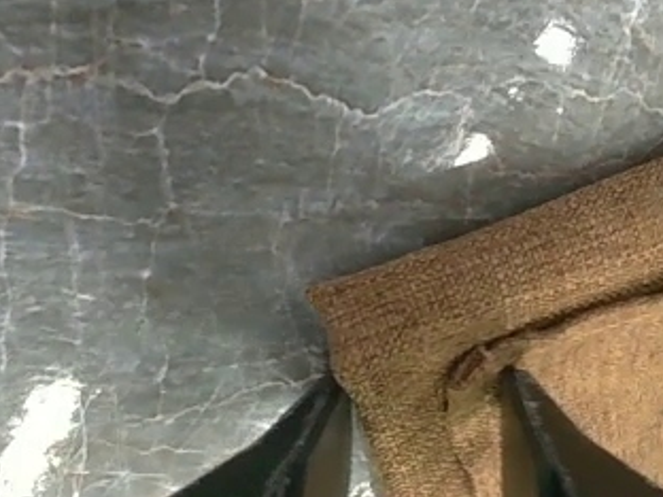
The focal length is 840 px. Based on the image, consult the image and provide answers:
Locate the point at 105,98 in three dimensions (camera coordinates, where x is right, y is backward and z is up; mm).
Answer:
(-27, -106, 18)

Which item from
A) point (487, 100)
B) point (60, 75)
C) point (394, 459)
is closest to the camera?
point (60, 75)

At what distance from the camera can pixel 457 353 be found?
14.1 cm

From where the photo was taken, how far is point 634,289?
14.5cm

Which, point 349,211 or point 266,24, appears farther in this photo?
point 349,211

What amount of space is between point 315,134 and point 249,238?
19 millimetres

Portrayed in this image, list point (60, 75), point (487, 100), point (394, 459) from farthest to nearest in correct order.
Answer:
1. point (394, 459)
2. point (487, 100)
3. point (60, 75)

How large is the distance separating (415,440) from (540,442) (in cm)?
4.5

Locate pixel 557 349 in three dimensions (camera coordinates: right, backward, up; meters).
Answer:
(0.041, -0.146, -0.018)

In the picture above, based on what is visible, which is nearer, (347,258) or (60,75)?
(60,75)

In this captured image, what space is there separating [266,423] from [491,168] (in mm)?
61

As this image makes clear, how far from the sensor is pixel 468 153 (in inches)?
5.05

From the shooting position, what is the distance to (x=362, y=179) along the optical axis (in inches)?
4.91

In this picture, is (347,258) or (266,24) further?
(347,258)

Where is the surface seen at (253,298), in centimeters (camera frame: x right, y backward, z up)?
(-1.2, -13.2, -0.8)

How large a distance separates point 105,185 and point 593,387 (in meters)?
0.10

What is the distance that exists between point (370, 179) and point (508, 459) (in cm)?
4.8

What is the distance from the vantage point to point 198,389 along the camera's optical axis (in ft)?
0.46

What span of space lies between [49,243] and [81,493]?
0.05 m

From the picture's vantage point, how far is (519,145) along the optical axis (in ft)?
0.43

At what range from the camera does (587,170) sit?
138mm

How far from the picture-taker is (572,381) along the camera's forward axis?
0.511ft

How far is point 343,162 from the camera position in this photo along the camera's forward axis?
0.400 ft
